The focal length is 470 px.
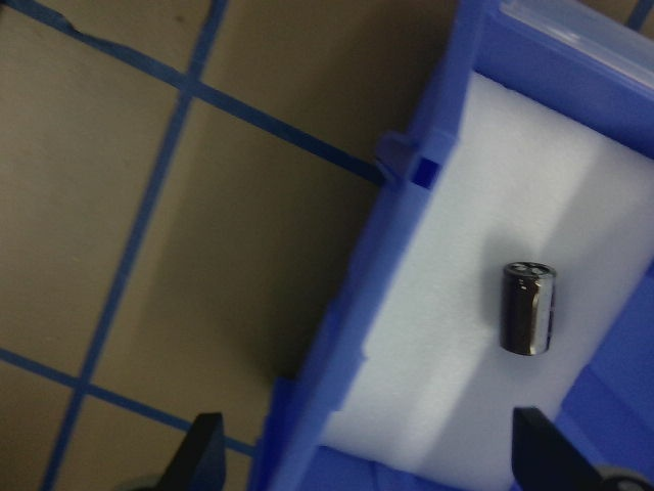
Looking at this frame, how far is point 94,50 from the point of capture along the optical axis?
0.279 m

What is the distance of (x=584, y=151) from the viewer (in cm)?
29.7

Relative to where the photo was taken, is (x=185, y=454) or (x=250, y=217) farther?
(x=250, y=217)

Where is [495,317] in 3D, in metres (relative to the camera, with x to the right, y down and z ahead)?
(0.112, 0.052, 0.328)

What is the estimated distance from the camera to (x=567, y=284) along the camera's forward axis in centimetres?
32.2

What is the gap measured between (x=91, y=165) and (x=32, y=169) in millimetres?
38

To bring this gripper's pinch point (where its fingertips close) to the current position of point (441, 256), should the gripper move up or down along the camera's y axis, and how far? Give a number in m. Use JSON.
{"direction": "up", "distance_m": 0.051}

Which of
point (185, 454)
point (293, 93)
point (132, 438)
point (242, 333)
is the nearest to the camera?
point (185, 454)

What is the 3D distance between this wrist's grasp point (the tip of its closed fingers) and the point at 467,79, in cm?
13.7

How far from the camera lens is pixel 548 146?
296 mm

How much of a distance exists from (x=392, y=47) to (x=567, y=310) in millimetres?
212

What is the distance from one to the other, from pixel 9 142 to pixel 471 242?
11.84 inches

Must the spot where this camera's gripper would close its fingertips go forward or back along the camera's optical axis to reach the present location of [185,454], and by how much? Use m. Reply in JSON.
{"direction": "back", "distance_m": 0.040}

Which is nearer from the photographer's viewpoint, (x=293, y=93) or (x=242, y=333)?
(x=293, y=93)

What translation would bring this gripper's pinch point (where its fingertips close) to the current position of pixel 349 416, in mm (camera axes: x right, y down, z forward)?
(2, 68, 188)

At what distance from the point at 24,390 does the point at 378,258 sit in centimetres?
30.5

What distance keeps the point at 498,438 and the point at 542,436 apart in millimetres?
258

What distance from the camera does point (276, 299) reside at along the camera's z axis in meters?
0.326

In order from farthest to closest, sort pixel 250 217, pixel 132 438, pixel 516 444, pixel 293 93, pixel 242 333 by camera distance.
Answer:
1. pixel 132 438
2. pixel 242 333
3. pixel 250 217
4. pixel 293 93
5. pixel 516 444

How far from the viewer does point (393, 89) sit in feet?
0.948

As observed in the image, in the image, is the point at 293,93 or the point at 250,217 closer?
the point at 293,93

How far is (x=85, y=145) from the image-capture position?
294mm

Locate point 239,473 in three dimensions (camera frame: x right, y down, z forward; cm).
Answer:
(-7.3, 17.9, 36.7)

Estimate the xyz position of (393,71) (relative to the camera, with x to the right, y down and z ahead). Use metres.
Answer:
(0.037, -0.104, 0.286)

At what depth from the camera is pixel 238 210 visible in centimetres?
30.7

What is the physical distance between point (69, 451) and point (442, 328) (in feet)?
0.972

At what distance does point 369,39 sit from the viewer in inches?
11.05
